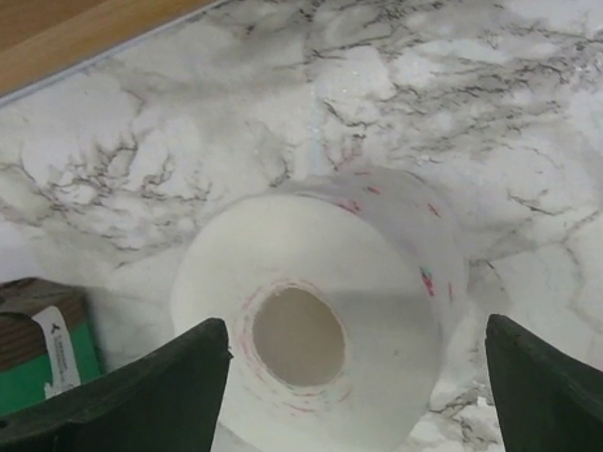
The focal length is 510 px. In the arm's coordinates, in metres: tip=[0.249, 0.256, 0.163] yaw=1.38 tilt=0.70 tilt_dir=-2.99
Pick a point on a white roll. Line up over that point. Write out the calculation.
White roll: pixel (334, 278)
Going straight down, the gripper lands at: (383, 298)
Gap right in the image ≈ -0.019 m
Gap up in the image ≈ 0.007 m
Image right, in the arm's axes = (cos(yaw), sin(yaw)) = (cos(1.38), sin(1.38)) = (0.190, 0.982)
Image up, in the arm's axes = (-sin(yaw), cos(yaw)) = (-0.982, 0.190)
Move = gap right * image right + gap up * image up = -0.019 * (0.190, 0.982) + 0.007 * (-0.982, 0.190) = (-0.010, -0.017) m
New position = tip + move = (0.249, 0.256) + (-0.010, -0.017) = (0.239, 0.239) m
Length of the move = sqrt((-0.010)^2 + (-0.017)^2) = 0.01972 m
Lined up before moving (within 0.02 m)? 0.01972 < 0.02, so yes
